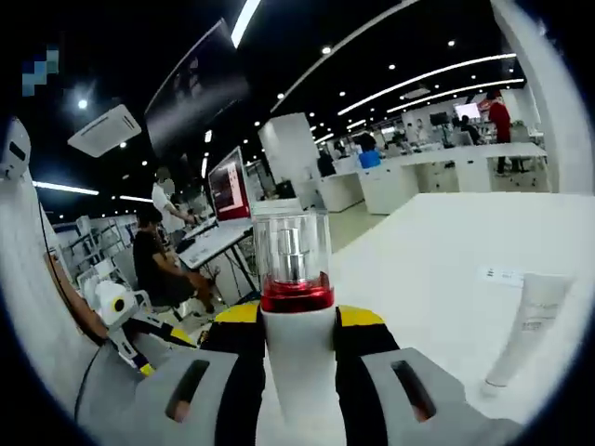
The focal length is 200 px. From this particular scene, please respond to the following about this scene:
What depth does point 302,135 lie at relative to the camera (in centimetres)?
459.6

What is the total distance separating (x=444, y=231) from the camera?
1.626ft

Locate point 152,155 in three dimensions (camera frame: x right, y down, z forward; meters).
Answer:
(-3.236, -1.407, 3.270)

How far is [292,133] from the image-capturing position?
4.529 m

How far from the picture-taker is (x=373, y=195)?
9.217 feet

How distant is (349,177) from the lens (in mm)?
3695

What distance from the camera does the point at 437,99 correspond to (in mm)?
3580

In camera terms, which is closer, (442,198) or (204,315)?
(442,198)

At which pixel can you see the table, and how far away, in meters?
(447, 242), 0.441 meters

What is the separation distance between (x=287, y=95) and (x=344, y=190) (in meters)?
2.304

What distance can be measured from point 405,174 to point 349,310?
2.699 metres

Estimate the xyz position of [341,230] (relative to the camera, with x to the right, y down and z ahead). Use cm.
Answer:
(63.4, 17.0, 289.2)

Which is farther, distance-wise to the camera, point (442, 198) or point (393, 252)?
point (442, 198)

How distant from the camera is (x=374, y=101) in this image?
14.959 feet

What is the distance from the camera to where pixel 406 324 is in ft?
0.900

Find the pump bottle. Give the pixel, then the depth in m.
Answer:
(296,307), 0.085 m

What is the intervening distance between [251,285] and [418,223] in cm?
150.9

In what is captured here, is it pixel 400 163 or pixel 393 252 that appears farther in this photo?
pixel 400 163

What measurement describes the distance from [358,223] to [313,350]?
2.992 metres
